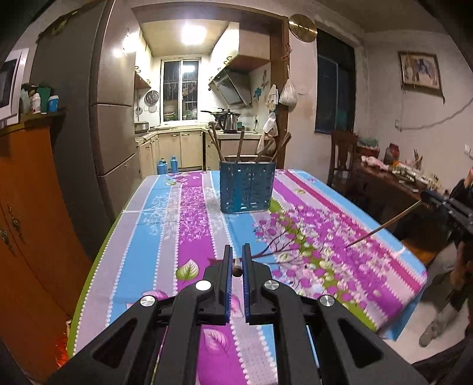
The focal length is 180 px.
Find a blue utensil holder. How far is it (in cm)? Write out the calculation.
Position in the image: (246, 190)
Edges: (219, 187), (273, 187)
Size in the image = 273 − 219 = 54 px
Physical size ≈ 14.6 cm
Depth = focal length × physical size ÷ size in the image = 180 × 14.6 ÷ 54 = 48.7 cm
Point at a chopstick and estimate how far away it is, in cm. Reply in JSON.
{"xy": [237, 267], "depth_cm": 12.5}
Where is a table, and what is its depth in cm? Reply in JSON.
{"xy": [153, 225], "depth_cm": 43.4}
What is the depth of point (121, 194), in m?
0.905
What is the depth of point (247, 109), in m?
2.371
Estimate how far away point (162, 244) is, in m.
0.374
